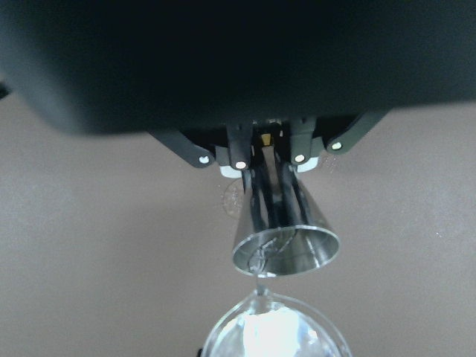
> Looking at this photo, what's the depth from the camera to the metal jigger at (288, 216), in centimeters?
Roughly 15.3 cm.
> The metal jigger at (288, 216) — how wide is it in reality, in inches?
Roughly 1.6 in.
